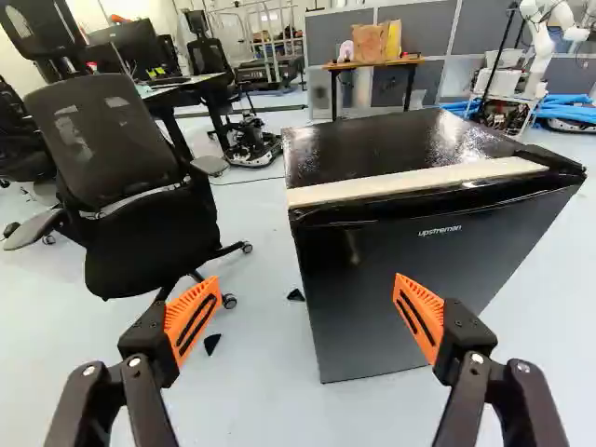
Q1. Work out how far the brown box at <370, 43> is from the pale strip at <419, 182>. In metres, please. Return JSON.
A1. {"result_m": 2.37}

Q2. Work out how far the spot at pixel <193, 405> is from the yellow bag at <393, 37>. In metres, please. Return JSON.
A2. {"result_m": 3.04}

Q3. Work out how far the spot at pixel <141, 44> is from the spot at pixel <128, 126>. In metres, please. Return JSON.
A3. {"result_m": 1.28}

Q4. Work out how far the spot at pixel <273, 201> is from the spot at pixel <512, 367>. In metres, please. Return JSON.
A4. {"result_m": 1.79}

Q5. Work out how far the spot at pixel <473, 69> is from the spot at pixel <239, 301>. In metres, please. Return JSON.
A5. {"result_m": 3.47}

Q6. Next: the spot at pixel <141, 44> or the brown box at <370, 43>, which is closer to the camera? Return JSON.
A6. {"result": "spot at pixel <141, 44>"}

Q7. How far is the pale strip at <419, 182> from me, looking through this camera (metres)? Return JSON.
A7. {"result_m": 0.34}

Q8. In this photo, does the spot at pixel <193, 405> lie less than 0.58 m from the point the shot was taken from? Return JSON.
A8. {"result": false}

